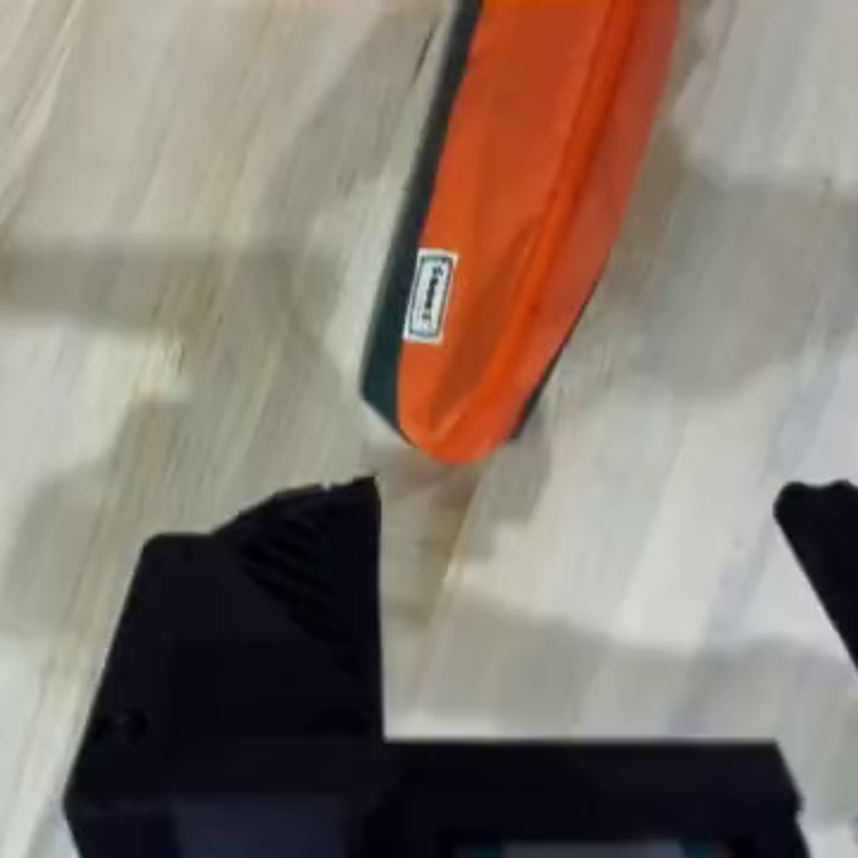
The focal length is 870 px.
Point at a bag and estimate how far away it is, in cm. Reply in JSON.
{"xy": [523, 215], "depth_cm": 32.1}
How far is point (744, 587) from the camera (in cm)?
43.9
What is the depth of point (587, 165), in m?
0.309
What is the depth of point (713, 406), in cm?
42.7
